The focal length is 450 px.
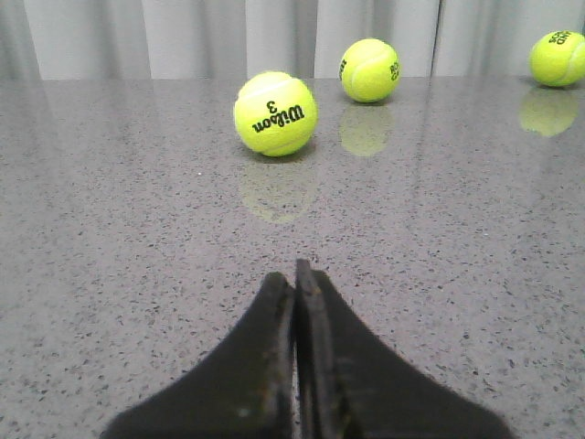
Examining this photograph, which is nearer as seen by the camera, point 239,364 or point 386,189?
point 239,364

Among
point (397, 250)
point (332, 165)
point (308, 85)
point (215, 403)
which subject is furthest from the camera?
point (308, 85)

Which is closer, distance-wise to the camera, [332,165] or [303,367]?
[303,367]

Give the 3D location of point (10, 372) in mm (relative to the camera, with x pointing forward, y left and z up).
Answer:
(183, 115, -70)

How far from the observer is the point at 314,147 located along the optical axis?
39.1cm

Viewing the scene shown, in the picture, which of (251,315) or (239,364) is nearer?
(239,364)

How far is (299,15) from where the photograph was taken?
587 mm

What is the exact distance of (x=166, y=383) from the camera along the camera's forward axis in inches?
6.91

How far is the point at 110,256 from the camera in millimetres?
254

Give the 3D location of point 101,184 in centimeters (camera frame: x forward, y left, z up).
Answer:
(33.8, 14.4, 1.1)

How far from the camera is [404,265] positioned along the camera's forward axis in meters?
0.239

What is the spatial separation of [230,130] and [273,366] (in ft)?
1.249

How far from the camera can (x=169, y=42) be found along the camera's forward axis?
601 millimetres

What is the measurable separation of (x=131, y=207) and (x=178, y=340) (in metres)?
0.137

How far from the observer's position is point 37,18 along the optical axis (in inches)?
22.70

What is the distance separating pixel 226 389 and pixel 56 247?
0.235 m

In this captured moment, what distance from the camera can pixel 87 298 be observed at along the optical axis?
0.222 m

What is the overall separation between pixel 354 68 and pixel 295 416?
1.341ft

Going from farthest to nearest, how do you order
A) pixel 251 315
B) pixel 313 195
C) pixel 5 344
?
1. pixel 313 195
2. pixel 5 344
3. pixel 251 315

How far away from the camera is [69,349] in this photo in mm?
193

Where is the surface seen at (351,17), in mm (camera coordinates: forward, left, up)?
(587, -76, 236)

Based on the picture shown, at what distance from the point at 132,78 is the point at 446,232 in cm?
52.6

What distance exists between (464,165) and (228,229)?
0.192 meters
